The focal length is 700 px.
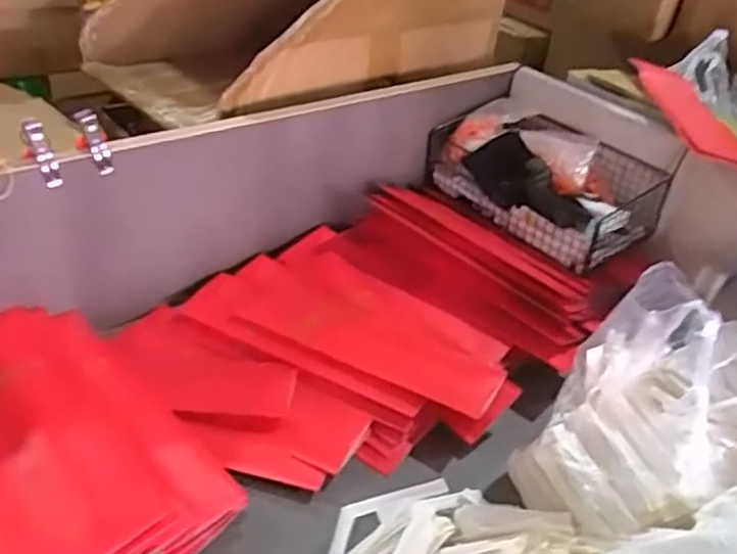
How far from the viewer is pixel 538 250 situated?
837mm

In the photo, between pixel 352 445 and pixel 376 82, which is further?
pixel 376 82

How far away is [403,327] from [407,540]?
0.241 metres

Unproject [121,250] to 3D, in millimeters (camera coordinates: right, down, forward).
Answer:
(-248, -26, 699)

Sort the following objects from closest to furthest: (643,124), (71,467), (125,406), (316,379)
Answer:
(71,467)
(125,406)
(316,379)
(643,124)

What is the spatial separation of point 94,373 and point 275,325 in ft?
0.598

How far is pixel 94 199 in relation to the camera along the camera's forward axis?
65.5 centimetres

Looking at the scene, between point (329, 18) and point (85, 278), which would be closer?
point (85, 278)

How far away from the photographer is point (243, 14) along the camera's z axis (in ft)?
3.624

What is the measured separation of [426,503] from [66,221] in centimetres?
41.3

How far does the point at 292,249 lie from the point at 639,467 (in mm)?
454

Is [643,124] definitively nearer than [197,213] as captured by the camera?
No

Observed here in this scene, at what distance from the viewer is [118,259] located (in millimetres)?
701

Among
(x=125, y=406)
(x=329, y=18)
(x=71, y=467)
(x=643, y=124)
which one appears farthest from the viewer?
(x=643, y=124)

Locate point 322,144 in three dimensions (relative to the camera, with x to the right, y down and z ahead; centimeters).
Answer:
(-5.4, -15.3, 80.4)

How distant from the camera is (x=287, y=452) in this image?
60.8 cm

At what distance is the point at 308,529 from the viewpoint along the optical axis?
0.568 meters

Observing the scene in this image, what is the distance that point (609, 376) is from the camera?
23.04 inches

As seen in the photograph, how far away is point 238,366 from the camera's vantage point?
682 millimetres

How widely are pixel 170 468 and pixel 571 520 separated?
0.314 m

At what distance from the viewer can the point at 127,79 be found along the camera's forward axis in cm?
101.4

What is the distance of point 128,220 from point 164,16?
513 millimetres

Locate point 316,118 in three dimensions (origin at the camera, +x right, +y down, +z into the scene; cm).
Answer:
(-5.8, -17.8, 78.0)
